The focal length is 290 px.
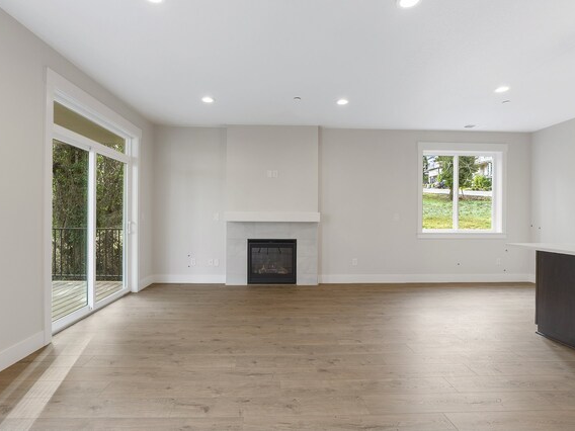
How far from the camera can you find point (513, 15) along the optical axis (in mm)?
2195

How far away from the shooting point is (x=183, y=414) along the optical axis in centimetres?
166

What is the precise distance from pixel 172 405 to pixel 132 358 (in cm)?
79

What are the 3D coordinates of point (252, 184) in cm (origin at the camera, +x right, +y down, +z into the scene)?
(-60, -52, 484)

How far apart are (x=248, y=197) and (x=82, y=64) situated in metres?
2.75

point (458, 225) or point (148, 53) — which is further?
point (458, 225)

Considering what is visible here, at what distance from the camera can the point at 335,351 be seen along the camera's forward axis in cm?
249

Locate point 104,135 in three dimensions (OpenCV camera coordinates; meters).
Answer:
(-2.36, -1.04, 3.60)

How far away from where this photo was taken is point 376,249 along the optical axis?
16.9ft

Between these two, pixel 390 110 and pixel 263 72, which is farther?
pixel 390 110

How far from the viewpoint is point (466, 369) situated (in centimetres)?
225

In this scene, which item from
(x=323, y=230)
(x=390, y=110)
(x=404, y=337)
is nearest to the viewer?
(x=404, y=337)

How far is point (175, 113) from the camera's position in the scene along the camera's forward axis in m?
4.28

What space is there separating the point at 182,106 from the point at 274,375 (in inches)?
141

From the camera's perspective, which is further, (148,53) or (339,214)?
(339,214)

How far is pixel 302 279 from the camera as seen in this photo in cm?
488

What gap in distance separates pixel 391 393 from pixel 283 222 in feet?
10.5

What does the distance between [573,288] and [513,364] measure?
3.31ft

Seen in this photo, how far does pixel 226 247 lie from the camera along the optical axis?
487 centimetres

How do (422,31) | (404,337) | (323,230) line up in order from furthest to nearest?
(323,230), (404,337), (422,31)

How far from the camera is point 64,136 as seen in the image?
2768 millimetres

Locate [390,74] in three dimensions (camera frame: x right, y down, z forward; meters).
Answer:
(1.09, -1.51, 3.10)

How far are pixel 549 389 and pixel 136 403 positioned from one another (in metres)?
2.73
